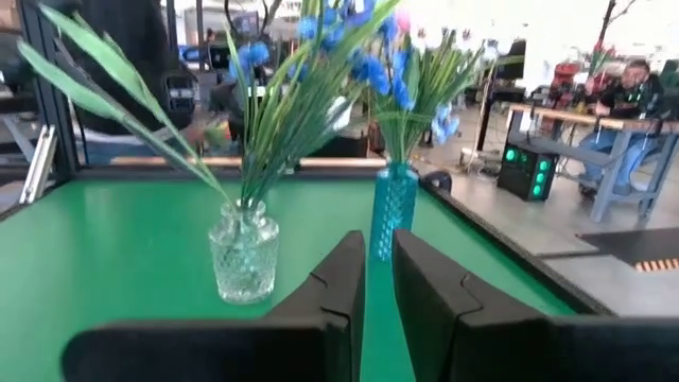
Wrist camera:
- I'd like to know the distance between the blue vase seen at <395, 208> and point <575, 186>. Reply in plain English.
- Taking depth into account, the blue vase seen at <395, 208> and point <575, 186> are 3.80 m apart.
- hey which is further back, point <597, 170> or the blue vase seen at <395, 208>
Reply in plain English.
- Depth comparison of point <597, 170> and the blue vase seen at <395, 208>: the farther is point <597, 170>.
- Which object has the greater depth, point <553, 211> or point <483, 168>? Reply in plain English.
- Looking at point <553, 211> and point <483, 168>, the one further back is point <483, 168>.
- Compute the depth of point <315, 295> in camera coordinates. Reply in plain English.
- Point <315, 295> lies at roughly 0.07 m from the camera.
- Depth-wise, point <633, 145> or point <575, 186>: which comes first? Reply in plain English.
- Comparing point <633, 145> and point <575, 186>, the smaller distance from the camera belongs to point <633, 145>.
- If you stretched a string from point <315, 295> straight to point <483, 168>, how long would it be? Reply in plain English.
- The vector from point <315, 295> to point <483, 168> has a length of 4.14 m.
